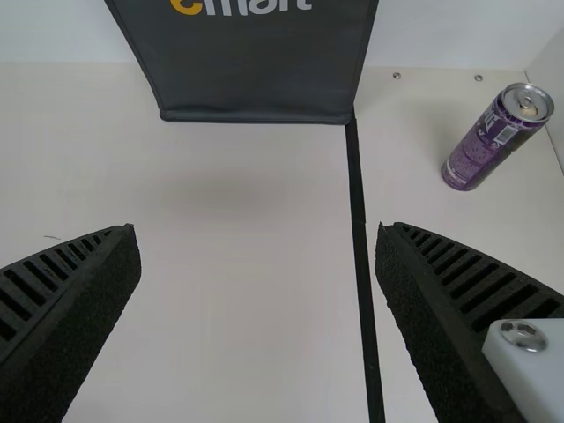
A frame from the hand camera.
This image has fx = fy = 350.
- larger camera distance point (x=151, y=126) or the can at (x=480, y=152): Point (x=151, y=126).
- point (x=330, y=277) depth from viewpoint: 43.9 cm.
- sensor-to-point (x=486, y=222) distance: 47.5 cm.
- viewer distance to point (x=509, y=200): 49.0 cm.
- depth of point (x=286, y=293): 43.0 cm.
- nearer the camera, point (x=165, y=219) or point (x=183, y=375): Point (x=183, y=375).
